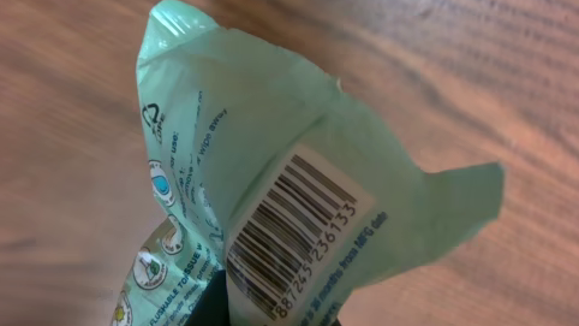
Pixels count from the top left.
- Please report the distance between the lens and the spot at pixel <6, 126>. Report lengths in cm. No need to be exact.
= 17
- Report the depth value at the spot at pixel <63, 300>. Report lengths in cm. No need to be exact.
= 21
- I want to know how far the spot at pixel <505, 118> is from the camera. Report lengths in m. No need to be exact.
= 0.17
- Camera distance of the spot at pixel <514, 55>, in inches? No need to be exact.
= 6
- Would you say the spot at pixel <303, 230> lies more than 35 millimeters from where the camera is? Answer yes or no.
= yes
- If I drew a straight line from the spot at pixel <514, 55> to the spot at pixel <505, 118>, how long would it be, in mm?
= 26
